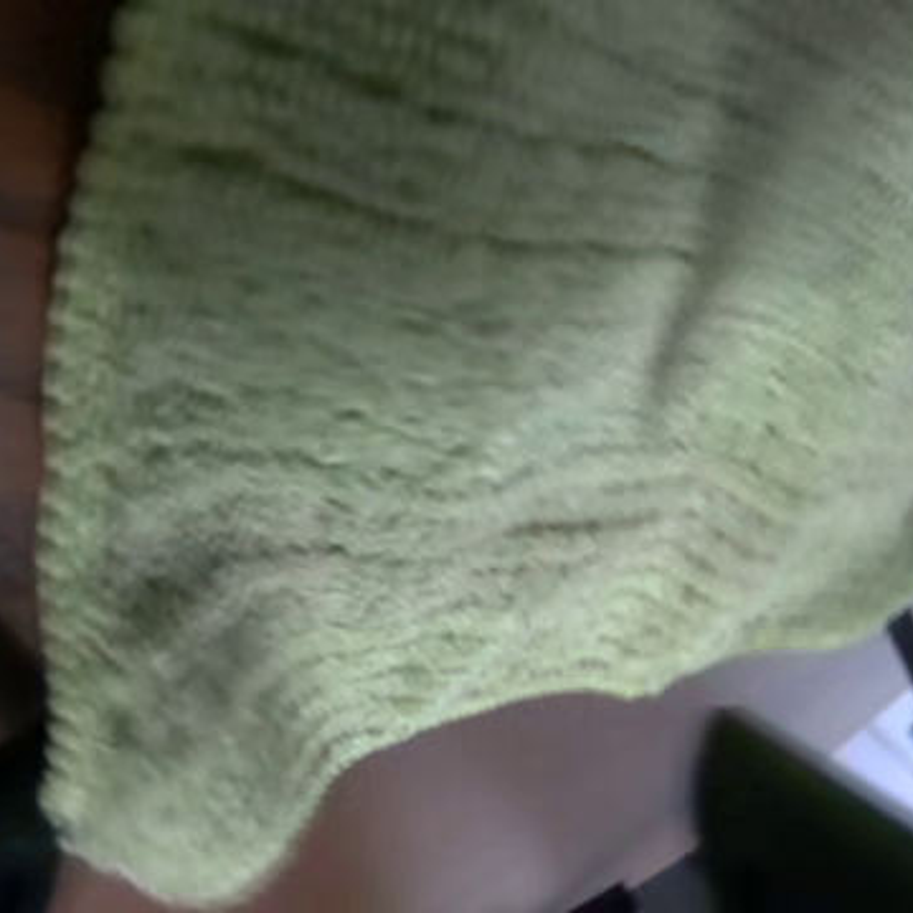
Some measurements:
How far across, left or right, is the cloth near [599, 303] from the jaws, in inches? No need to be exact. Say it as you would aloud.

One inch to the right.

How far does the camera sit from the cloth, in inches? No need to be exact. Say it as you would aloud.

Four inches.

